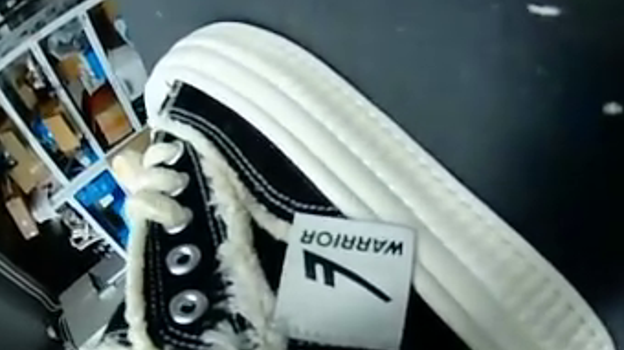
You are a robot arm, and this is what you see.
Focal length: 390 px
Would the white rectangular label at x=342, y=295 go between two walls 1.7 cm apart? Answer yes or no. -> no
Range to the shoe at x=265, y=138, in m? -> around 0.127 m
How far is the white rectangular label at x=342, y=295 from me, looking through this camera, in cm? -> around 10.3 cm
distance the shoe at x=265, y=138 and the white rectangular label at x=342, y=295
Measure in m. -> around 0.059 m
